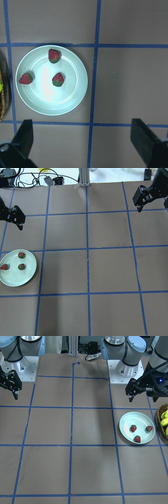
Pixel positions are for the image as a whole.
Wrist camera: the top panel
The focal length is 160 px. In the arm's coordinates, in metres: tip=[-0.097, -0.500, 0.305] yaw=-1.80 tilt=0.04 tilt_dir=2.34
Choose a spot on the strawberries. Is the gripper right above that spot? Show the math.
Strawberries: at (57, 79)
Where the gripper would land: (78, 72)
Gap right in the picture ≈ -0.056 m
Gap up in the picture ≈ -0.016 m
Picture right, in the arm's axes = (cos(yaw), sin(yaw)) = (cos(-1.80), sin(-1.80)) = (-0.227, -0.974)
Picture up, in the arm's axes = (-sin(yaw), cos(yaw)) = (0.974, -0.227)
Move = gap right · picture right + gap up · picture up = -0.056 · (-0.227, -0.974) + (-0.016) · (0.974, -0.227) = (-0.003, 0.058) m
Target = tip + move = (-0.097, -0.500) + (-0.003, 0.058) = (-0.100, -0.442) m
Length of the move = √((-0.003)² + 0.058²) = 0.058 m
Lined up (within 0.02 m)? 0.058 ≥ 0.02, so no
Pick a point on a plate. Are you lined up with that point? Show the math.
Plate: at (45, 96)
Where the gripper would land: (78, 72)
Gap right in the picture ≈ -0.096 m
Gap up in the picture ≈ -0.072 m
Picture right, in the arm's axes = (cos(yaw), sin(yaw)) = (cos(-1.80), sin(-1.80)) = (-0.227, -0.974)
Picture up, in the arm's axes = (-sin(yaw), cos(yaw)) = (0.974, -0.227)
Move = gap right · picture right + gap up · picture up = -0.096 · (-0.227, -0.974) + (-0.072) · (0.974, -0.227) = (-0.048, 0.110) m
Target = tip + move = (-0.097, -0.500) + (-0.048, 0.110) = (-0.145, -0.390) m
Length of the move = √((-0.048)² + 0.110²) = 0.120 m
Lined up (within 0.02 m)? 0.120 ≥ 0.02, so no
